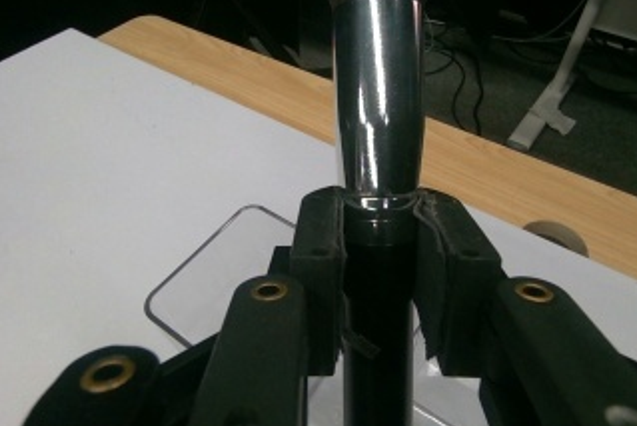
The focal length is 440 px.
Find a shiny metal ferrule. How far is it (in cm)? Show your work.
Location: (376, 19)
Edges: (339, 101), (420, 100)
Apparent size = sqrt((420 - 339)^2 + (101 - 100)^2) = 81 px
Physical size ≈ 1.8 cm
Distance from the camera = focal length * physical size / apparent size = 440 * 1.8 / 81 = 9.8 cm
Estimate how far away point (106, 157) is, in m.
0.35
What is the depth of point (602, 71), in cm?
164.5
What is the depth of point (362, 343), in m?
0.10
